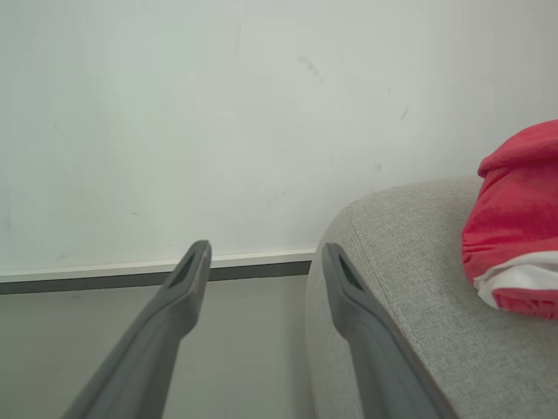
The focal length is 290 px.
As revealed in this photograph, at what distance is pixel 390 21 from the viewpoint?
425 millimetres

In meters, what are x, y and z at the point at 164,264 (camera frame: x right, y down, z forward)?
(-0.258, 0.123, 0.622)

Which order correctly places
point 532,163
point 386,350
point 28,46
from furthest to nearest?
point 28,46 → point 532,163 → point 386,350

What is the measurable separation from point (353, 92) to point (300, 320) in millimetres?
425

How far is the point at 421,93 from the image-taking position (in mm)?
477

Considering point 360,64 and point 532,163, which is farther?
point 360,64

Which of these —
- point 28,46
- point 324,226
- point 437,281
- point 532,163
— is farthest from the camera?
point 324,226

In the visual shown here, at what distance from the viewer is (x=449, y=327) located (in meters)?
0.156

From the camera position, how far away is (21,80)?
1.410ft

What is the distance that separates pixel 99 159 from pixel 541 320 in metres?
0.600

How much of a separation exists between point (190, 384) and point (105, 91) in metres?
0.496

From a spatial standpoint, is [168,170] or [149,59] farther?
[168,170]

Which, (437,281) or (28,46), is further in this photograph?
(28,46)

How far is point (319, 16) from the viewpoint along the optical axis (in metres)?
0.418

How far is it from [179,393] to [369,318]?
491 millimetres

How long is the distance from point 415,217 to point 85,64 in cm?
50.1

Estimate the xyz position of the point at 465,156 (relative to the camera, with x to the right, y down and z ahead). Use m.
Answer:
(0.343, -0.098, 0.537)

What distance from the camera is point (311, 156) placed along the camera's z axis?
0.522 m

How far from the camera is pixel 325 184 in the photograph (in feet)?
1.810

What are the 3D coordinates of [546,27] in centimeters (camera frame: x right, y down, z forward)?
(40.1, -27.5, 43.2)

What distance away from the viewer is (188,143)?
1.631ft

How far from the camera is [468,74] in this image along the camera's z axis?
0.465 meters

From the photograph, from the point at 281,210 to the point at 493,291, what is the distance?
0.455 metres
